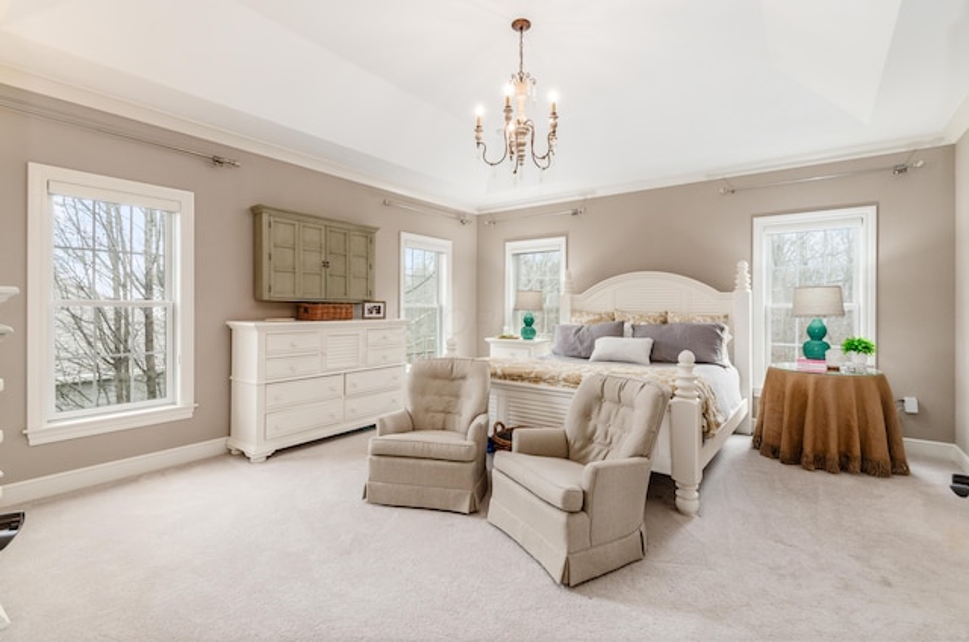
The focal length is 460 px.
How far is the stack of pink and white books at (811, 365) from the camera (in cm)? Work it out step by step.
Edges: (796, 363), (827, 367)
Physical size ≈ 26.6 cm
Apparent size = √((827 − 796)² + (367 − 363)²) = 31 px
Depth = focal length × physical size / apparent size = 460 × 26.6 / 31 = 394.7 cm
